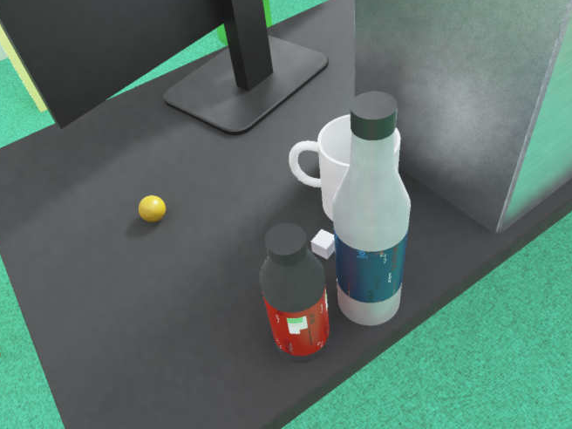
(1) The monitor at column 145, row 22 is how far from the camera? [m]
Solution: 0.583 m
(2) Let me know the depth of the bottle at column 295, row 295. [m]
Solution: 0.380 m
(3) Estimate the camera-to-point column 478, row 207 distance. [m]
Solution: 0.533 m
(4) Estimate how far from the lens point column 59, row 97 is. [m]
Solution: 0.540 m
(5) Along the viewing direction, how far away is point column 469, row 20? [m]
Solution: 0.421 m
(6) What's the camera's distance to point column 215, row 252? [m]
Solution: 0.557 m
